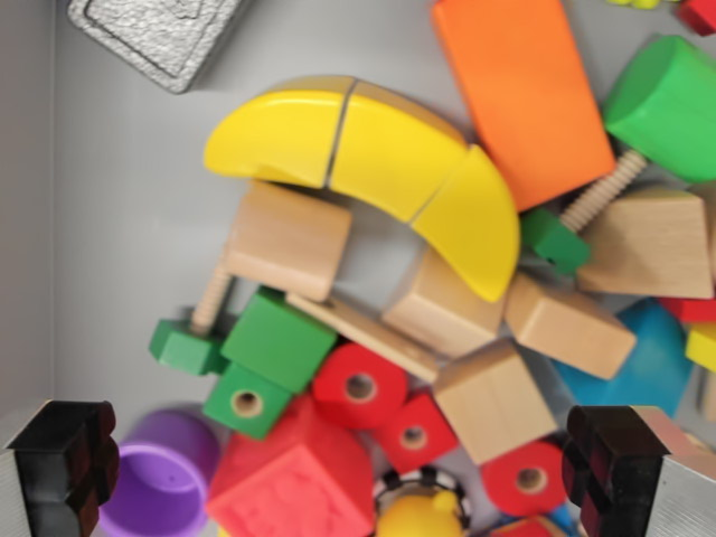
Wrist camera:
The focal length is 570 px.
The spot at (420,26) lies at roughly 23.7 centimeters from the camera.
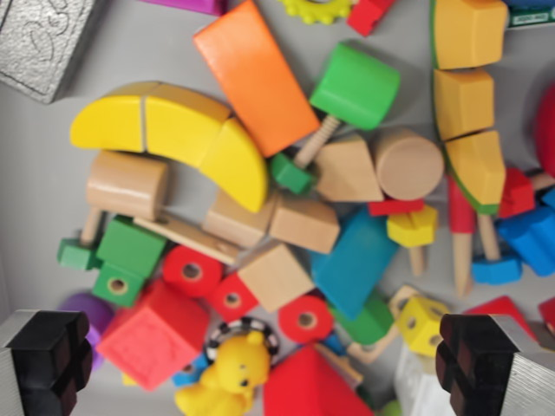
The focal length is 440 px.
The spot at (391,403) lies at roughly 38.4 centimeters from the camera.
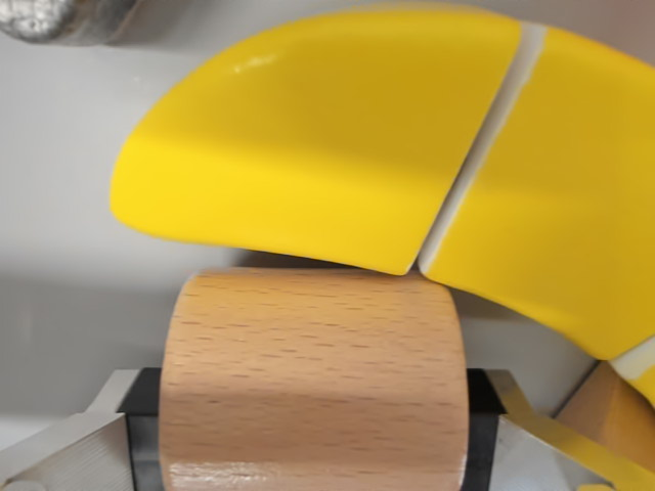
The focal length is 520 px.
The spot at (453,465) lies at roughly 8.3 centimeters from the camera.
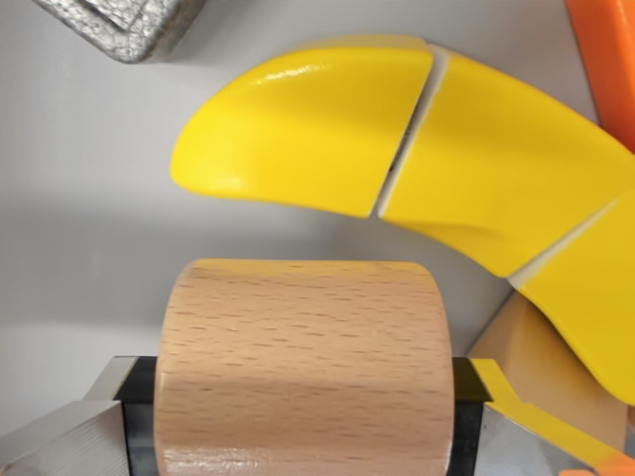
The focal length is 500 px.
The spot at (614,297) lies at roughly 12.2 centimeters from the camera.
